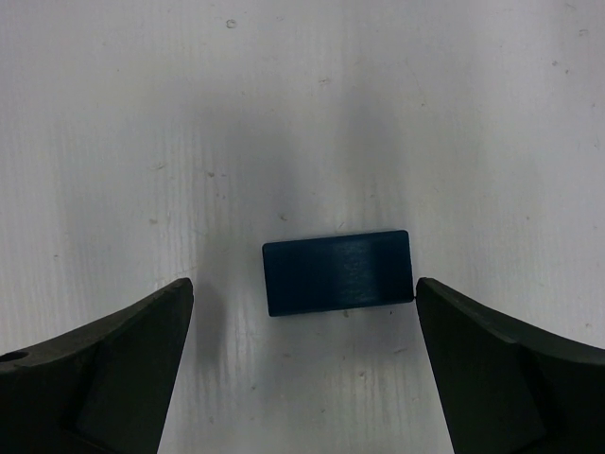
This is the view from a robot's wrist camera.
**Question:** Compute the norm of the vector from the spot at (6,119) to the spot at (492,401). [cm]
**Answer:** 20.7

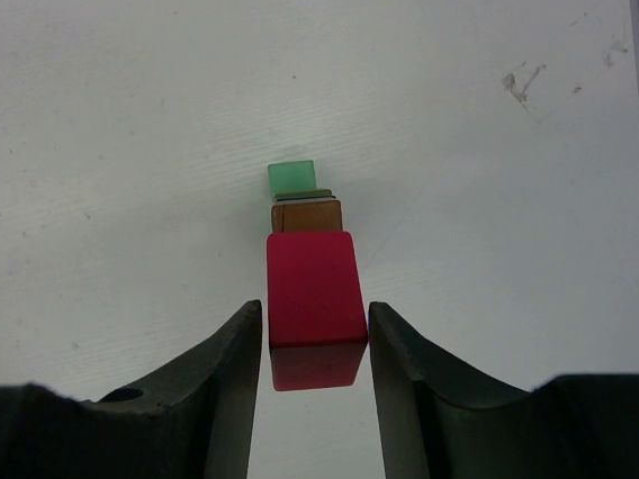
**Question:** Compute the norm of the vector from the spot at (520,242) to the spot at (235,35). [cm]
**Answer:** 25.6

